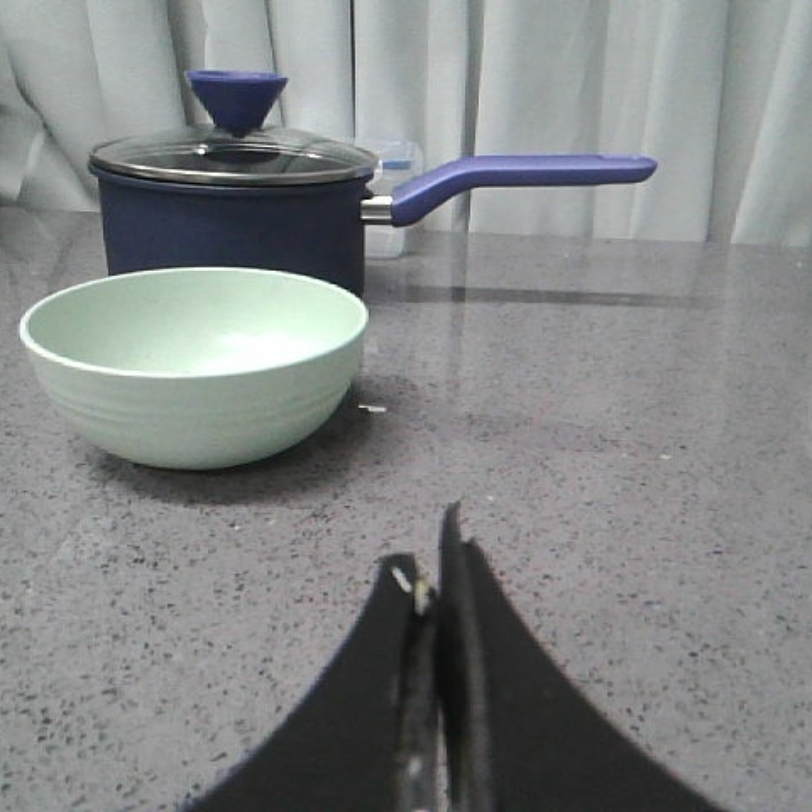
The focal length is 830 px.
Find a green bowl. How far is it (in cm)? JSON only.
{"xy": [252, 347], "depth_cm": 39.8}
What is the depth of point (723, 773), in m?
0.199
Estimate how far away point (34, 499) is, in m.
0.304
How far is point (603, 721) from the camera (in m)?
0.074
